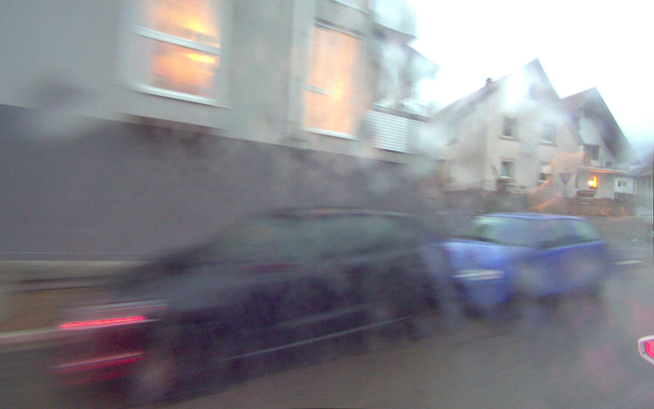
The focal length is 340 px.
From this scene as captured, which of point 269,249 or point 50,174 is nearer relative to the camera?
point 269,249

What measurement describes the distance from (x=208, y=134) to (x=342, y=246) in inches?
177

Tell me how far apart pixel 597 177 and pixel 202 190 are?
4059cm

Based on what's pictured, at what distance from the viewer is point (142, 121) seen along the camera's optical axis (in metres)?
6.10

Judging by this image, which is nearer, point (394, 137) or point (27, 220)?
point (27, 220)

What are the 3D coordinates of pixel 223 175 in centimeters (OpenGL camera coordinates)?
(-216, 63, -682)

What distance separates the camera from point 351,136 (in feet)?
26.4

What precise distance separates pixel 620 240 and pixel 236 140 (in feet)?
55.2

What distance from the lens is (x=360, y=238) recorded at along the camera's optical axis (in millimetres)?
3894

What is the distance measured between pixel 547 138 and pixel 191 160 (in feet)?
77.9

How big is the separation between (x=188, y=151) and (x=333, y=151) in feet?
10.3

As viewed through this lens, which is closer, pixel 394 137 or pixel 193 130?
pixel 193 130

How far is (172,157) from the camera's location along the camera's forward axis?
21.0 ft

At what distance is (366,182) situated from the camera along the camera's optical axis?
849cm

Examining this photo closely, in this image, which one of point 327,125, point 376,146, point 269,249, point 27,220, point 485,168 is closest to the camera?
point 269,249

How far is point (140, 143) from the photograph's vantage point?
6221 millimetres

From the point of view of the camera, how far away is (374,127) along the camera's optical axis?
8433 millimetres

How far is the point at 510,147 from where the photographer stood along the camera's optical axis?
71.1 ft

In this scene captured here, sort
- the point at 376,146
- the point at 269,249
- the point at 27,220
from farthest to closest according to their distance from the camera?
1. the point at 376,146
2. the point at 27,220
3. the point at 269,249

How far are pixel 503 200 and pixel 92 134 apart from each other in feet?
61.4

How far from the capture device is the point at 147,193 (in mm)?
6259

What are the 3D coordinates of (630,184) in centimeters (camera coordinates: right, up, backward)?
(6456, 453, -7190)

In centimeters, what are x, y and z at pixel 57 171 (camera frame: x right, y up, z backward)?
(-465, 57, -572)
